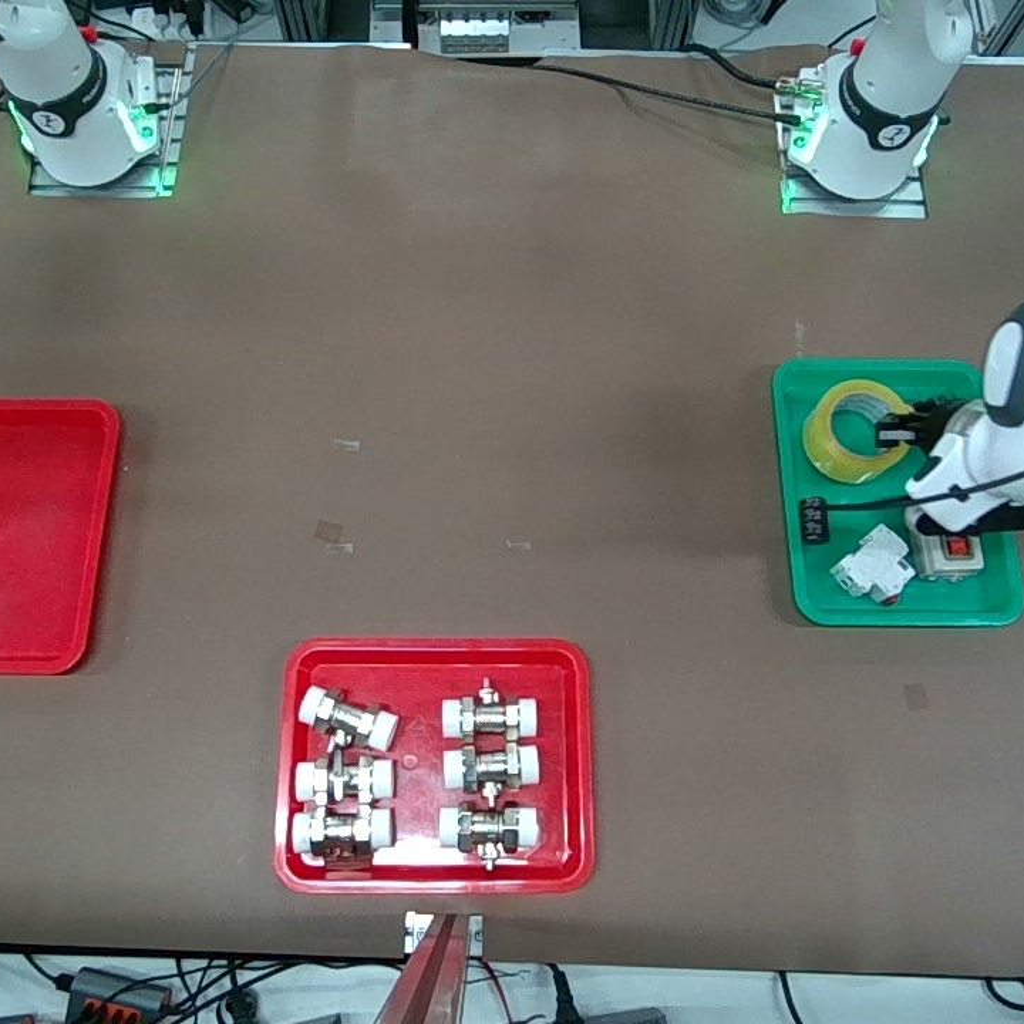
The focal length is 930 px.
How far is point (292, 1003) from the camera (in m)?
0.95
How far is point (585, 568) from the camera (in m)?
1.10
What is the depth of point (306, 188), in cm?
126.8
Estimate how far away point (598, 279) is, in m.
1.22
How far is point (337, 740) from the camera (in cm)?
99.9
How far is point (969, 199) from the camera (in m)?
1.26
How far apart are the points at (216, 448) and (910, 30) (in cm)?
92.2
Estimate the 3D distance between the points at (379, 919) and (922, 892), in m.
0.57
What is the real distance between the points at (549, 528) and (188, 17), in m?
1.80
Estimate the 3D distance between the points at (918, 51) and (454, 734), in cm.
91.9
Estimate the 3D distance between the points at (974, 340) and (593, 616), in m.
0.62
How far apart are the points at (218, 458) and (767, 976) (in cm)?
84.4
